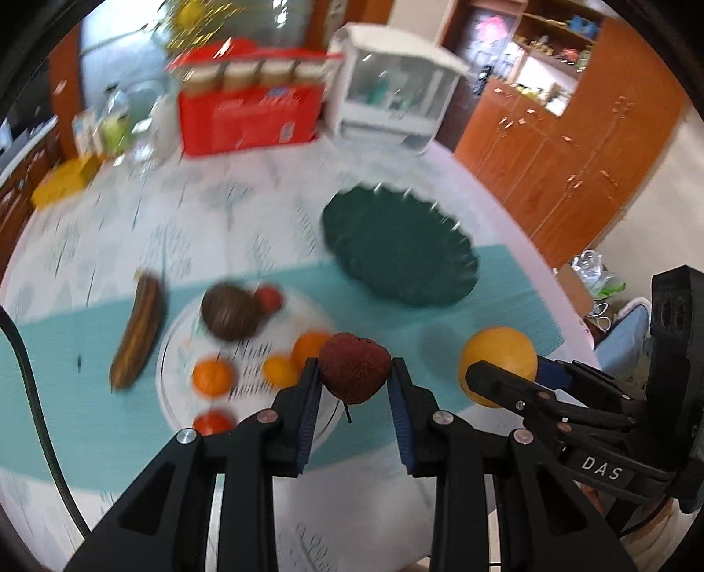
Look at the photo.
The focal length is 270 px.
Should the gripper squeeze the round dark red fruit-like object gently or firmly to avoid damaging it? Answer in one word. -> Gently
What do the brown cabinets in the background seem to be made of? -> Wood
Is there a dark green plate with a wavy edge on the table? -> Yes, a dark green plate with a wavy edge is on the table.
What's the camera depth reading for the avocado @ <229, 318> in cm? -> approximately 22.2 cm
Distance between the brown banana @ <138, 330> and the white round mat @ <176, 365> please
I need it in cm. -> approximately 5.4 cm
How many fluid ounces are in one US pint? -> There are 16 US fluid ounces in one US pint.
